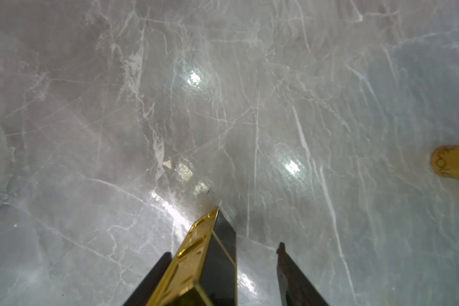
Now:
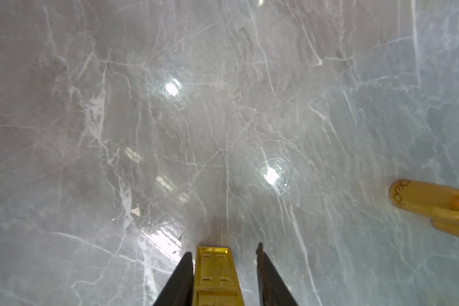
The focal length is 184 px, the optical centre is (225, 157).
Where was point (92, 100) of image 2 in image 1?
[131, 56]
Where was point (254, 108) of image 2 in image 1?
[288, 66]
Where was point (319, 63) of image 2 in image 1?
[359, 19]
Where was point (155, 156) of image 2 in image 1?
[187, 112]
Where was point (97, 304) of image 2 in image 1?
[129, 248]
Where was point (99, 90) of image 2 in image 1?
[138, 47]
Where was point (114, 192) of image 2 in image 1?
[148, 144]
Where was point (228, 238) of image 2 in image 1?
[255, 195]
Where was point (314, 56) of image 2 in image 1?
[354, 12]
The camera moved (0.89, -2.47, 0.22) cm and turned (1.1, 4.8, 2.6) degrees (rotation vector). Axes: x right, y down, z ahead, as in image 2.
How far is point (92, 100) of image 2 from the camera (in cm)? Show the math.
Match in image 1: (131, 56)
Lens distortion: small, but non-square pixels can throw off triangulation
Depth by eye ≈ 12.1 cm
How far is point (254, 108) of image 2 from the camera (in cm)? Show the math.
Match in image 1: (288, 66)
Lens distortion: small, but non-square pixels can throw off triangulation
Depth by eye ≈ 12.4 cm
